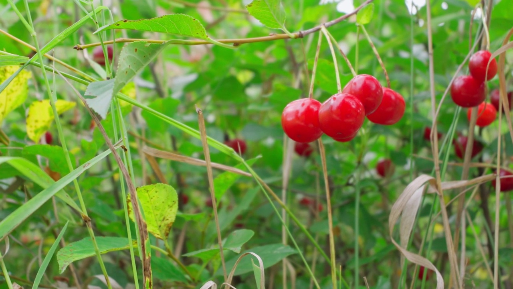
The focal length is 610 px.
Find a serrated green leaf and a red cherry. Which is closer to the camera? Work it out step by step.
Serrated green leaf: at (123, 75), depth ≈ 17.7 cm
Red cherry: at (342, 115), depth ≈ 19.7 cm
Depths: 17.7 < 19.7
Closer to the camera: serrated green leaf
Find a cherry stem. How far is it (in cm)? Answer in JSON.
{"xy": [334, 58], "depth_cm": 20.8}
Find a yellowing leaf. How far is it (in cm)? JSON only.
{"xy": [157, 208], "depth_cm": 22.3}
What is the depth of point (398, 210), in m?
0.223
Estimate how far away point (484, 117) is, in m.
0.262
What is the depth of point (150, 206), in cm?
22.3
